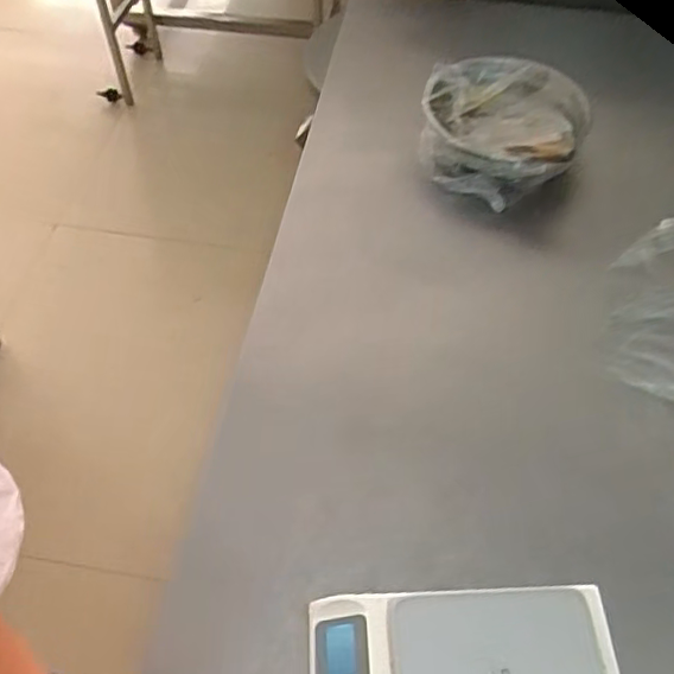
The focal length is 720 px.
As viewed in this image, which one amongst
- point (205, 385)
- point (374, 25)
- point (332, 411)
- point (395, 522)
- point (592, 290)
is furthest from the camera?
point (205, 385)

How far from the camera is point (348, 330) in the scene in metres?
0.63

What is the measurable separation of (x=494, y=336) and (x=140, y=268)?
1.27 m

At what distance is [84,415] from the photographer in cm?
161.0

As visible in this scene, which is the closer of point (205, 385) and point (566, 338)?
point (566, 338)

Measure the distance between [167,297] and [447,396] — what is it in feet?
4.11

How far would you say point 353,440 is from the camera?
55.8 centimetres

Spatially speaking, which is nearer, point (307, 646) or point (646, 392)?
point (307, 646)

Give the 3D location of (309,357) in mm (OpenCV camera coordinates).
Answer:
(-24, 18, 610)

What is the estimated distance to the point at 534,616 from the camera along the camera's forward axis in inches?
17.37

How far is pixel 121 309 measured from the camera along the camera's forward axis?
5.630ft

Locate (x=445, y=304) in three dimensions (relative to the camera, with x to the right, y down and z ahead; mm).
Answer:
(96, -29, 634)

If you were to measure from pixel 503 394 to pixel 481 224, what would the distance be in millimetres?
195

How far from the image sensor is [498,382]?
589mm

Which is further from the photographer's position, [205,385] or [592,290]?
[205,385]

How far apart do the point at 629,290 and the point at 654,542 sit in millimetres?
231

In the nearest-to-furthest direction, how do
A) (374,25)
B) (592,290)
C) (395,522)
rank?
(395,522)
(592,290)
(374,25)

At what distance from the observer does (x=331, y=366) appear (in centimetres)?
60.5

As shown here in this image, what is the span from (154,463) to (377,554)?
1.08m

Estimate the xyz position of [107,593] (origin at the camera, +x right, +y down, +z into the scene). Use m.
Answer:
(-0.399, 0.446, 1.247)

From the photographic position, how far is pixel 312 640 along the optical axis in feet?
1.53

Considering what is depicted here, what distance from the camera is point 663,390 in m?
0.58

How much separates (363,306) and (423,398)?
0.365ft
